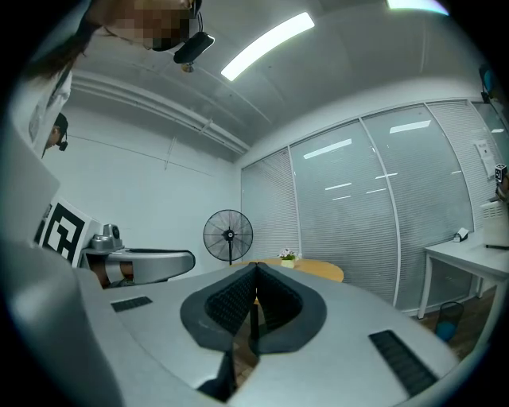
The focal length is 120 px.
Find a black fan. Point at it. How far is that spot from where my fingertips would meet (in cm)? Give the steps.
Where the fingertips would meet: pixel (249, 260), depth ~ 10.7 cm
Black fan: pixel (228, 230), depth ~ 178.4 cm
Ahead = object depth - fingertip depth = 178.4 - 10.7 = 167.7 cm
Right of the fingertips ~ -41.9 cm
Down from the fingertips ~ 36.4 cm
Straight-line distance = sqrt(ahead**2 + right**2 + down**2) = sqrt(167.7**2 + (-41.9)**2 + 36.4**2) = 176.6 cm
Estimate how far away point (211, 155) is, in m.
2.265
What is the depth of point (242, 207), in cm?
224.0
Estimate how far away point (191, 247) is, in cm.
163.1
